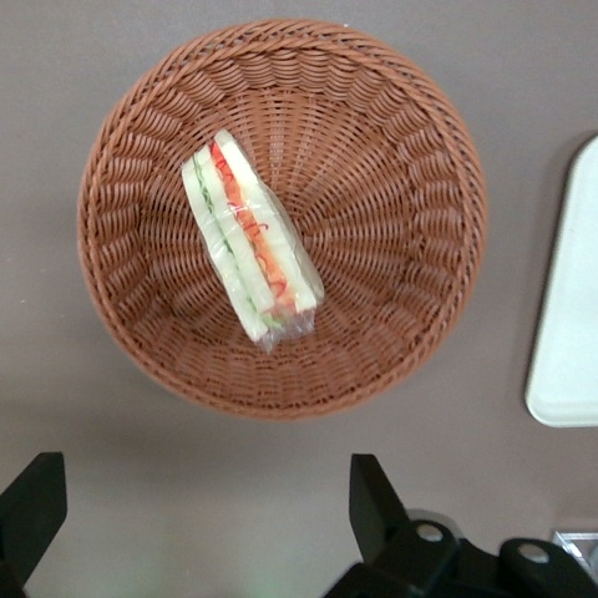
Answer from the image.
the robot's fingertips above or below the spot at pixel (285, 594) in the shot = above
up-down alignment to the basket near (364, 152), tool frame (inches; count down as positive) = -5.2
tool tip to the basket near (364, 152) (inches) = 11.0
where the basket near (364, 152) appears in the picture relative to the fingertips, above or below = above
